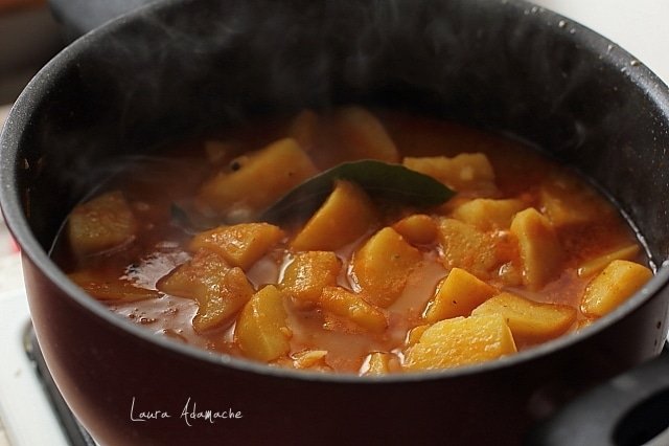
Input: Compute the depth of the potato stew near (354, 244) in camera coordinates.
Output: It's roughly 0.497 metres from the lens.
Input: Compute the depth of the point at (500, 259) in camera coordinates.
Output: It's roughly 0.488 metres from the lens.
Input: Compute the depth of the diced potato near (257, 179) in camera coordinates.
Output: It's roughly 0.520 metres from the lens.
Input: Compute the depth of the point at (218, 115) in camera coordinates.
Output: It's roughly 0.562 metres from the lens.
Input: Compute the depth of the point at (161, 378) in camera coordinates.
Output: It's roughly 0.376 metres from the lens.
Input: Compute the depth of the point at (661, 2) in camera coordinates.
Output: It's roughly 0.543 metres from the lens.
